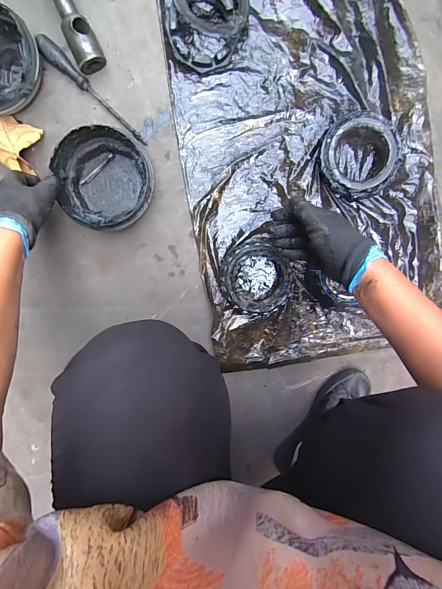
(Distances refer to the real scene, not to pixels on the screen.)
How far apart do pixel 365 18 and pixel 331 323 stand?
53.8 centimetres

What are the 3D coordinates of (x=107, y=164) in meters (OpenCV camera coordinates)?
(-0.204, -0.234, 0.532)

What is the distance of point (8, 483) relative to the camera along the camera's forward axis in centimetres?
21.6

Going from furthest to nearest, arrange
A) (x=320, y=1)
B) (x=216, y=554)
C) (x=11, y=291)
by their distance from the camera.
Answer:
(x=320, y=1)
(x=11, y=291)
(x=216, y=554)

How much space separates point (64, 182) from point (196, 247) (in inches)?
9.86

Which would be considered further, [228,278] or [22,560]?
[228,278]

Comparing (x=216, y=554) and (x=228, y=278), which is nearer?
(x=216, y=554)

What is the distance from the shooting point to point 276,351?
0.59 metres

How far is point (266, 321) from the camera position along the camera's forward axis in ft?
1.90

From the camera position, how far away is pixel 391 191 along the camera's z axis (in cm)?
55.8

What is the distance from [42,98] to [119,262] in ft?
1.02

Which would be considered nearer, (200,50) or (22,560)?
(22,560)

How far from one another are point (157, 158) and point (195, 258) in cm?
19.3

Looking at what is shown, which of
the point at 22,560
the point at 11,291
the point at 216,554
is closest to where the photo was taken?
the point at 22,560

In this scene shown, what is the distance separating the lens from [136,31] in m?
0.51

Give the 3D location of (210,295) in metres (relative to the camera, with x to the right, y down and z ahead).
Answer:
(-0.021, 0.002, 0.567)

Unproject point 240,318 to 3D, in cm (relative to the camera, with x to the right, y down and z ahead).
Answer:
(3.9, 4.6, 57.5)

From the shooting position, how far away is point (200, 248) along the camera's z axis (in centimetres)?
55.3

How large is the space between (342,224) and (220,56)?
372mm

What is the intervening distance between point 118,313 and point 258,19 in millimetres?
584

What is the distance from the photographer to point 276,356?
0.59 m

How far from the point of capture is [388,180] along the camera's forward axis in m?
0.54

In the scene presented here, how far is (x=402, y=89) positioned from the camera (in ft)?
1.72
